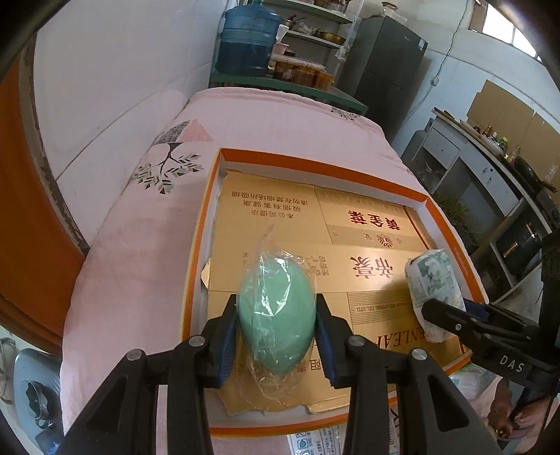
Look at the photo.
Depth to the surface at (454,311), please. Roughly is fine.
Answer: 5 in.
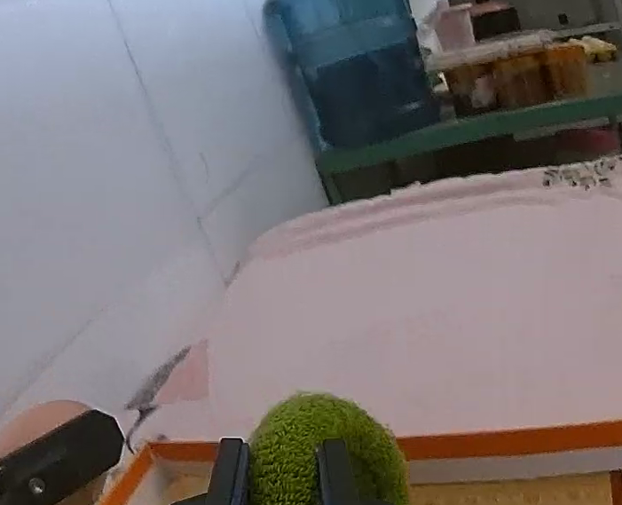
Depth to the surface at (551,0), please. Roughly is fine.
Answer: 76 in.
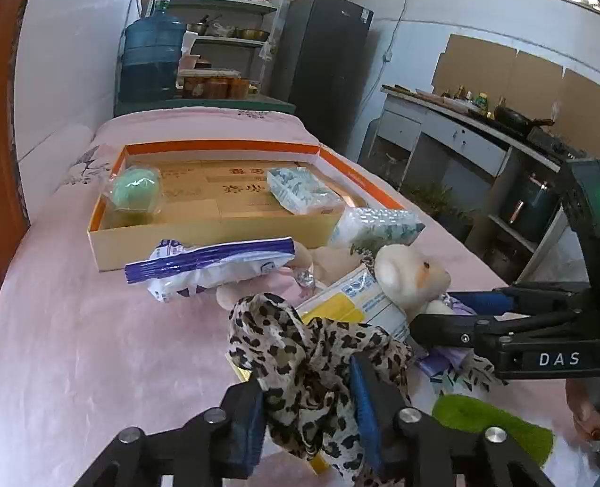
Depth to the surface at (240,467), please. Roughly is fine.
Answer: 2 in.
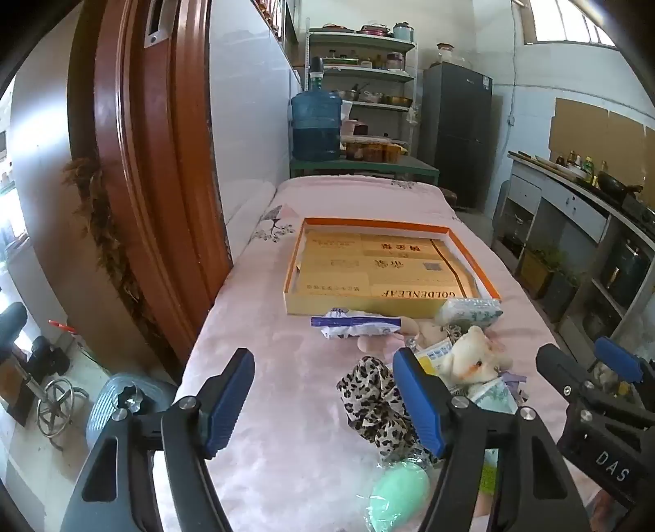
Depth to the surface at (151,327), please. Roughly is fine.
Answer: 15 in.
